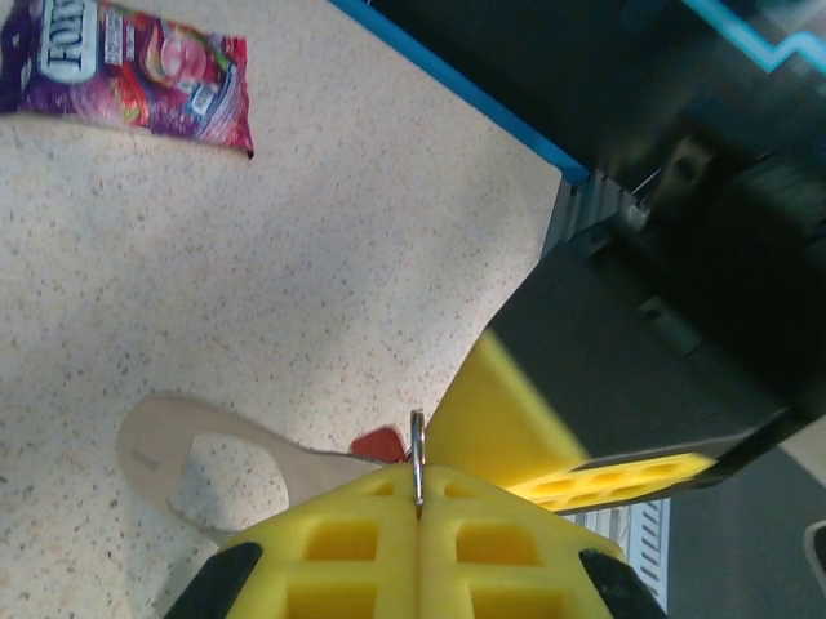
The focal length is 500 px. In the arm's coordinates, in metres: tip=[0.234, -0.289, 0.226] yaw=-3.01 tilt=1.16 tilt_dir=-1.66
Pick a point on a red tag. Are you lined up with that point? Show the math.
Red tag: at (380, 445)
Going straight down, the gripper lands at: (225, 601)
Gap right in the image ≈ 0.077 m
Gap up in the image ≈ 0.094 m
Image right, in the arm's axes = (cos(yaw), sin(yaw)) = (cos(-3.01), sin(-3.01)) = (-0.991, -0.131)
Image up, in the arm's axes = (-sin(yaw), cos(yaw)) = (0.131, -0.991)
Move = gap right × image right + gap up × image up = 0.077 × (-0.991, -0.131) + 0.094 × (0.131, -0.991) = (-0.064, -0.103) m
New position = tip + move = (0.234, -0.289) + (-0.064, -0.103) = (0.170, -0.392) m
Distance to move = √((-0.064)² + (-0.103)²) = 0.121 m
Lined up (within 0.02 m)? 0.121 ≥ 0.02, so no
